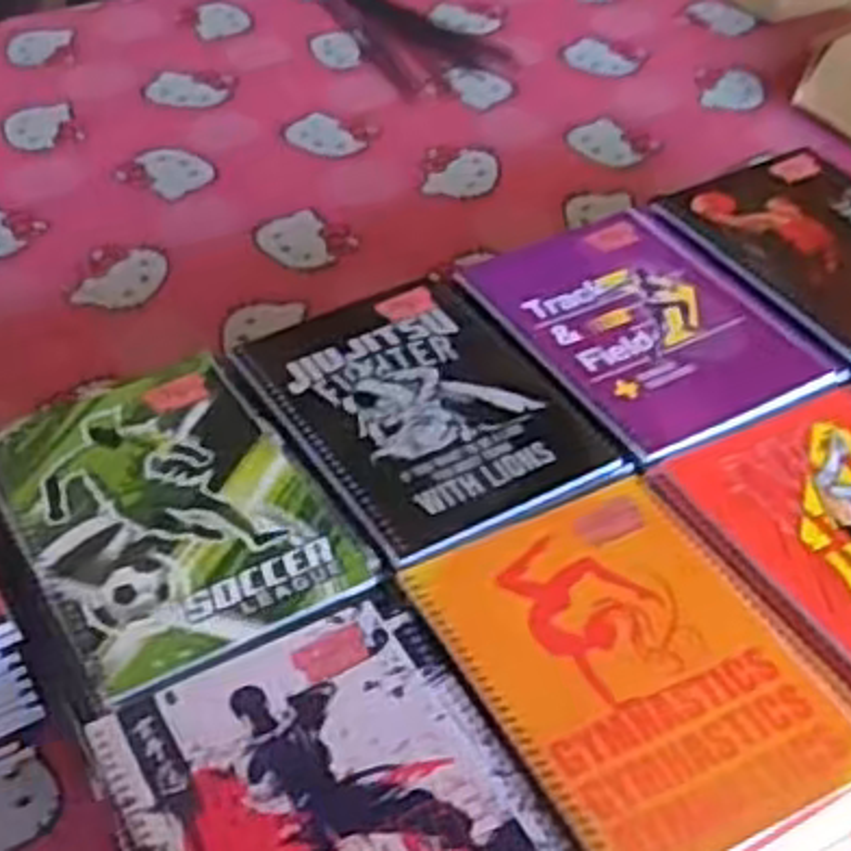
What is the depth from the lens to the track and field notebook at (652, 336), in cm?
78.3
